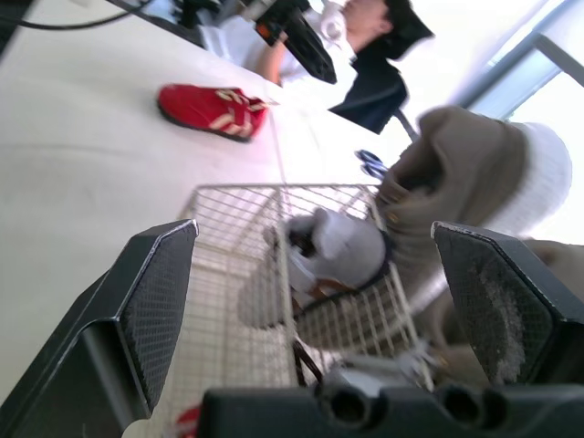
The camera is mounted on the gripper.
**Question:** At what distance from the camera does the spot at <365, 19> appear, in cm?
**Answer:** 94.6 centimetres

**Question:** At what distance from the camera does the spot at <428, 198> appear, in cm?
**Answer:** 26.2 centimetres

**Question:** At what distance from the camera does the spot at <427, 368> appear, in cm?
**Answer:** 21.6 centimetres

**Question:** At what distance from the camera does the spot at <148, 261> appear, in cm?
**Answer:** 7.0 centimetres

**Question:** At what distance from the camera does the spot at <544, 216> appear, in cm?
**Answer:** 25.3 centimetres

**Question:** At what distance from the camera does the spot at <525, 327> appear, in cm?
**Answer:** 6.5 centimetres

